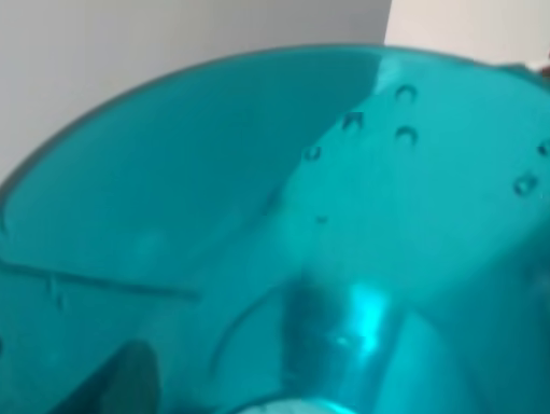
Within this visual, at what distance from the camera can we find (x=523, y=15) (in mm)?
282

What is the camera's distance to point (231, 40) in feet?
1.356

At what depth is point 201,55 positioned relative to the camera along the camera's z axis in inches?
15.85

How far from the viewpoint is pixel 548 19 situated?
272 mm
